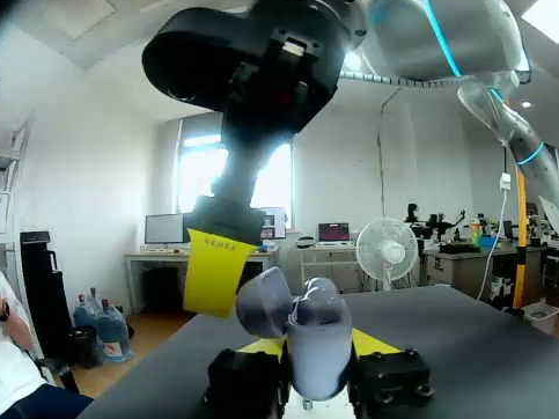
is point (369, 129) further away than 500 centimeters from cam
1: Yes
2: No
2
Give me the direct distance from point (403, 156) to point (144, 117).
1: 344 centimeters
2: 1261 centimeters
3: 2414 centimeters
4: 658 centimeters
1
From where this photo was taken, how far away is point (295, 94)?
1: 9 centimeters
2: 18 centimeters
1
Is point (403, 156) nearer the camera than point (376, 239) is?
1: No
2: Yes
1
